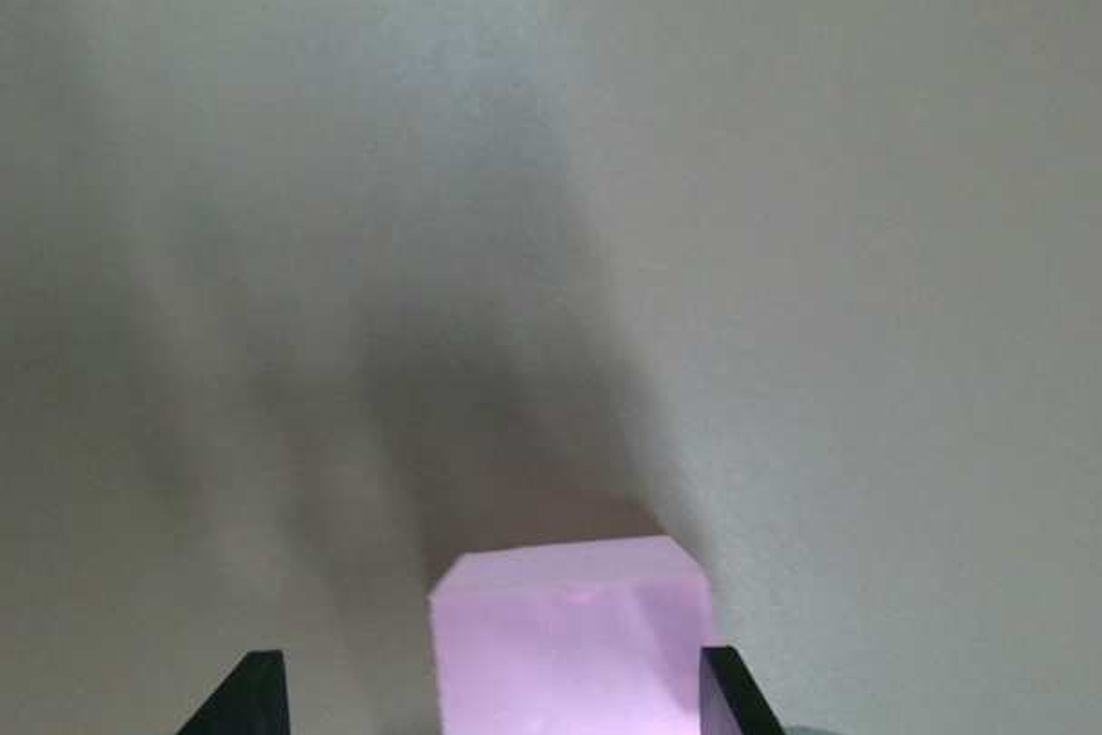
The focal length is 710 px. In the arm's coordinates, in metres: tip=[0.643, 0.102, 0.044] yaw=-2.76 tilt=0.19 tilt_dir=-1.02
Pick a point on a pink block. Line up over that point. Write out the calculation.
Pink block: at (574, 685)
Spot straight below the gripper: (495, 661)
Offset right in the picture ~ 0.018 m
Offset up in the picture ~ -0.002 m
Picture right, in the arm's axes = (cos(yaw), sin(yaw)) = (cos(-2.76), sin(-2.76)) = (-0.928, -0.372)
Picture up, in the arm's axes = (-sin(yaw), cos(yaw)) = (0.372, -0.928)
Move = offset right * picture right + offset up * picture up = 0.018 * (-0.928, -0.372) + (-0.002) * (0.372, -0.928) = (-0.017, -0.005) m
Goal = tip + move = (0.643, 0.102) + (-0.017, -0.005) = (0.626, 0.097) m
Length of the move = sqrt((-0.017)**2 + (-0.005)**2) = 0.018 m
Lined up before the move (within 0.02 m)? 0.018 < 0.02, so yes
